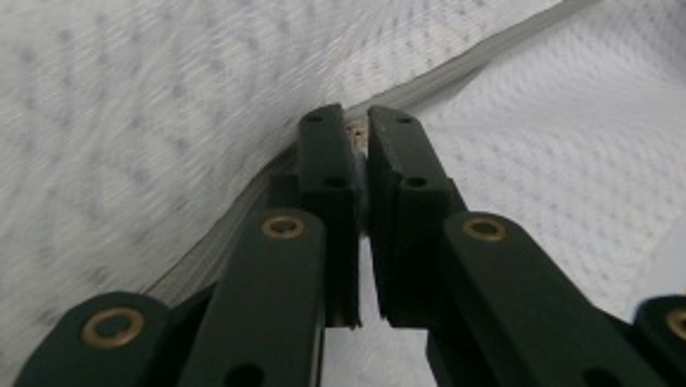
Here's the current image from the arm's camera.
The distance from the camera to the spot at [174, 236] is 10.1 cm.
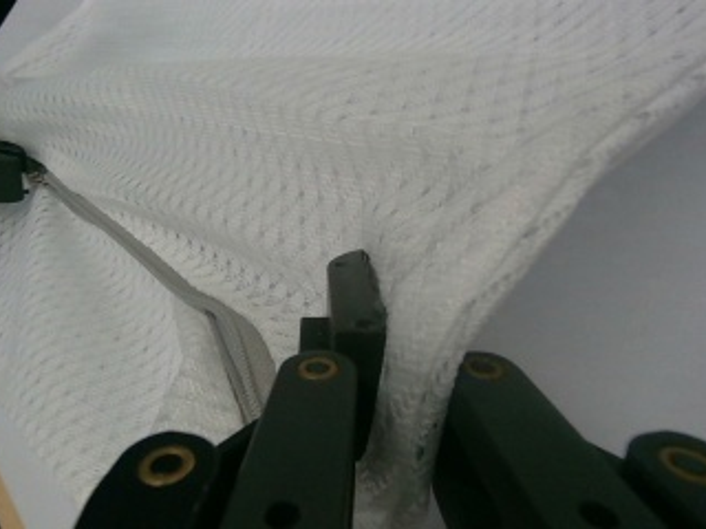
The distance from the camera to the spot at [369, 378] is 8.2 cm.
